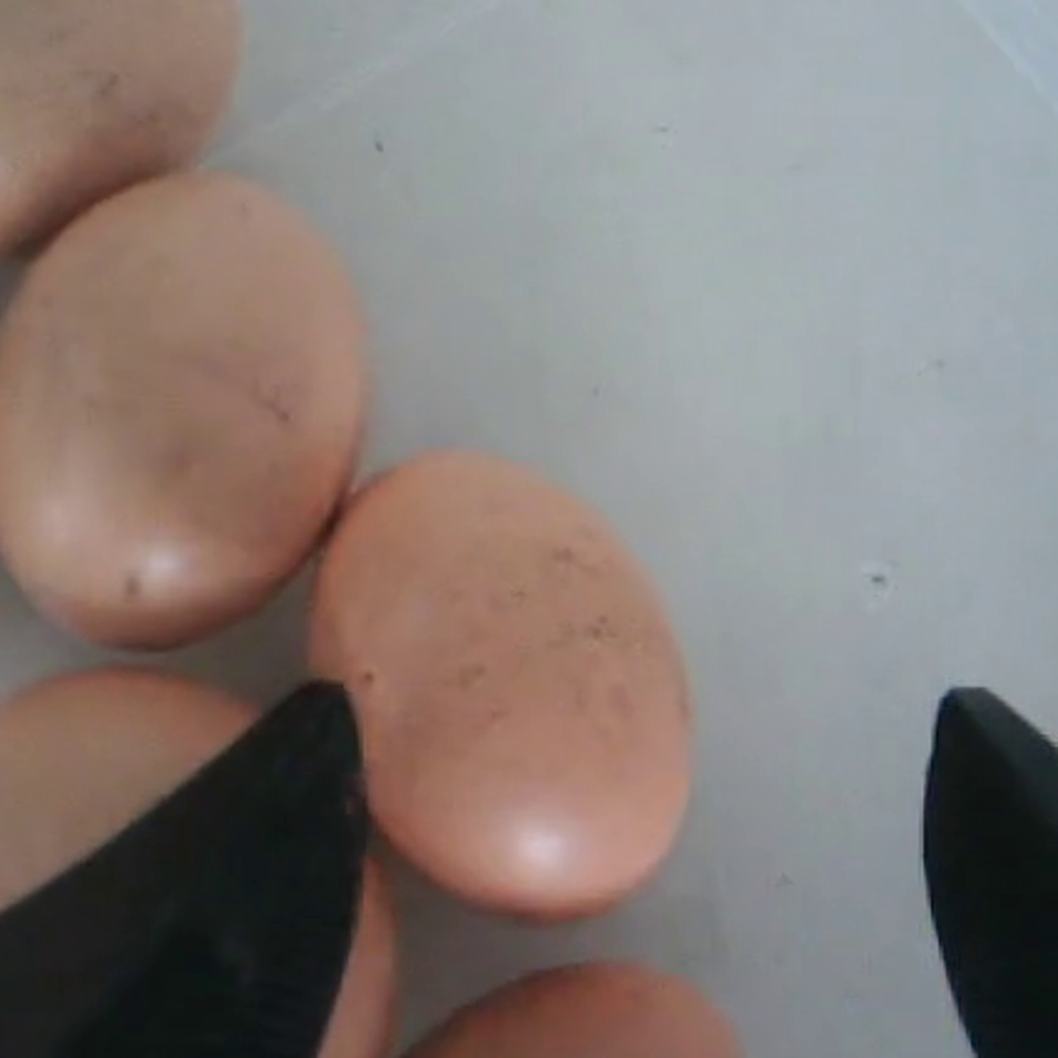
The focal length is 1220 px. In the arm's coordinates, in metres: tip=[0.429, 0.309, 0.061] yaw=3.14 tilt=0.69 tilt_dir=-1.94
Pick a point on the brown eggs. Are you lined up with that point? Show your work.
Brown eggs: at (501, 685)
Where the gripper would land if lowered straight down: (631, 771)
Gap right in the picture ≈ -0.014 m
Gap up in the picture ≈ 0.008 m
Picture right, in the arm's axes = (cos(yaw), sin(yaw)) = (cos(3.14), sin(3.14)) = (-1.000, 0.002)
Picture up, in the arm's axes = (-sin(yaw), cos(yaw)) = (-0.002, -1.000)
Move = gap right × picture right + gap up × picture up = -0.014 × (-1.000, 0.002) + 0.008 × (-0.002, -1.000) = (0.014, -0.008) m
Goal = tip + move = (0.429, 0.309) + (0.014, -0.008) = (0.443, 0.301) m
Distance to move = √(0.014² + (-0.008)²) = 0.016 m
Lined up (within 0.02 m)? 0.016 < 0.02, so yes
